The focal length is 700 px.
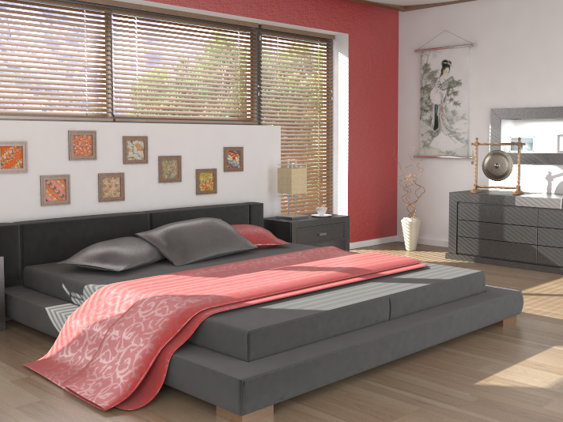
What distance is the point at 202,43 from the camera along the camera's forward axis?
576 cm

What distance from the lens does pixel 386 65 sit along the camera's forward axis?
7129 mm

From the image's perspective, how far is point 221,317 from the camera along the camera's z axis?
3078mm

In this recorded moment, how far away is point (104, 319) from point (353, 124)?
4.03 m

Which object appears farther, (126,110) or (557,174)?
(557,174)

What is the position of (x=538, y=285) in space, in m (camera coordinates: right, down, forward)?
(1.90, 0.55, 5.15)

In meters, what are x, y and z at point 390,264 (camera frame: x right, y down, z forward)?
(0.64, 0.31, 4.09)

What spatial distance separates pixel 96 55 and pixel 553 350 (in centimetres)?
365

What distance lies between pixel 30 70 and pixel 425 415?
138 inches

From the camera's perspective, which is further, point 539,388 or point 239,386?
point 539,388

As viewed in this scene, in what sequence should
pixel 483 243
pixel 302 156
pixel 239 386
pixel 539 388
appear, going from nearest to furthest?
pixel 239 386 < pixel 539 388 < pixel 483 243 < pixel 302 156

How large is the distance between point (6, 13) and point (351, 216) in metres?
3.63

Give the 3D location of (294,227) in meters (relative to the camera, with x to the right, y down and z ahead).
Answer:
(0.11, 0.13, 5.61)

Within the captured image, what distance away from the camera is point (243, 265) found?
413cm

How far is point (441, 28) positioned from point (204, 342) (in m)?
4.88

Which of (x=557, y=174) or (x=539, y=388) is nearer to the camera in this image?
(x=539, y=388)

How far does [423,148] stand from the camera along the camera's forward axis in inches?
280

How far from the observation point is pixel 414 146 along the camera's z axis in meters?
7.20

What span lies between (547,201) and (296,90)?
2446 mm

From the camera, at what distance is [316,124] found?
6741 millimetres

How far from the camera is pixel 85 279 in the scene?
12.9ft

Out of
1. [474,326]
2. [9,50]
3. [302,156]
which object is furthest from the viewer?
[302,156]

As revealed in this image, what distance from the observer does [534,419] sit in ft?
8.89
